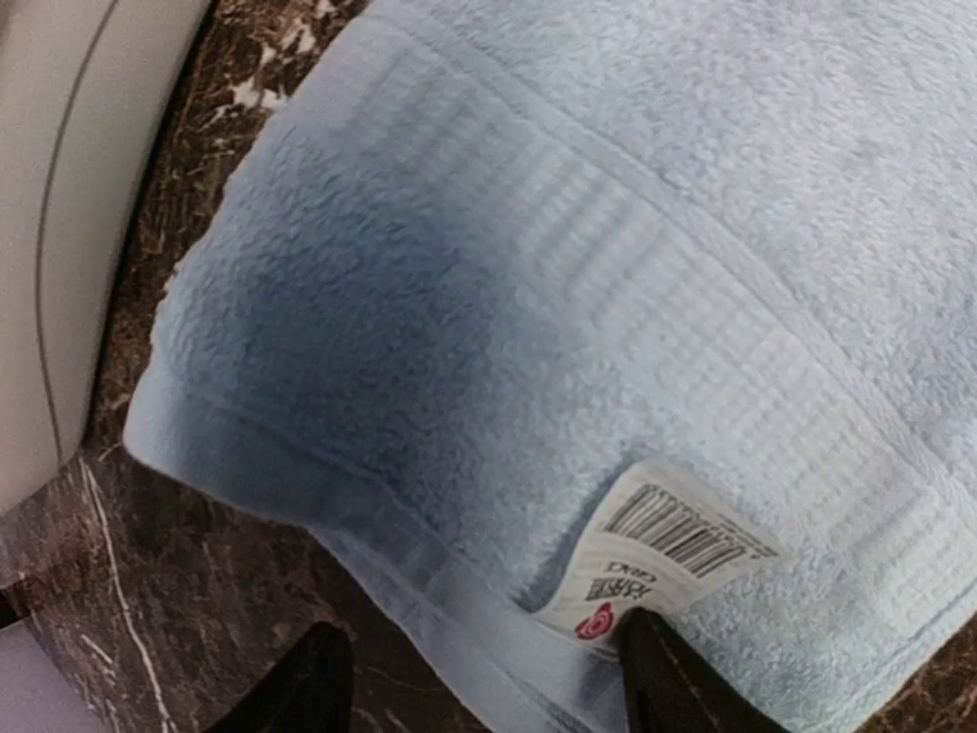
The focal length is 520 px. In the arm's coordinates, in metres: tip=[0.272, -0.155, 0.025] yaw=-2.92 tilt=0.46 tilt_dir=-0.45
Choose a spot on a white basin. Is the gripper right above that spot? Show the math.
White basin: at (89, 67)
Going straight down, the gripper lands at: (488, 645)
Error right in the image ≈ -0.091 m
Error up in the image ≈ 0.127 m
Image right, in the arm's axes = (cos(yaw), sin(yaw)) = (cos(-2.92), sin(-2.92)) = (-0.976, -0.220)
Image up, in the arm's axes = (-sin(yaw), cos(yaw)) = (0.220, -0.976)
Move = error right · image right + error up · image up = -0.091 · (-0.976, -0.220) + 0.127 · (0.220, -0.976) = (0.117, -0.104) m
Goal = tip + move = (0.272, -0.155) + (0.117, -0.104) = (0.389, -0.259) m
Distance to move = √(0.117² + (-0.104)²) = 0.157 m
Lined up (within 0.02 m)? 0.157 ≥ 0.02, so no
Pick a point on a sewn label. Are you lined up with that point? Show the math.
Sewn label: at (660, 545)
Going straight down, the gripper lands at: (488, 645)
Error right in the image ≈ 0.030 m
Error up in the image ≈ 0.028 m
Image right, in the arm's axes = (cos(yaw), sin(yaw)) = (cos(-2.92), sin(-2.92)) = (-0.976, -0.220)
Image up, in the arm's axes = (-sin(yaw), cos(yaw)) = (0.220, -0.976)
Move = error right · image right + error up · image up = 0.030 · (-0.976, -0.220) + 0.028 · (0.220, -0.976) = (-0.023, -0.034) m
Goal = tip + move = (0.272, -0.155) + (-0.023, -0.034) = (0.249, -0.189) m
Distance to move = √((-0.023)² + (-0.034)²) = 0.041 m
Lined up (within 0.02 m)? 0.041 ≥ 0.02, so no
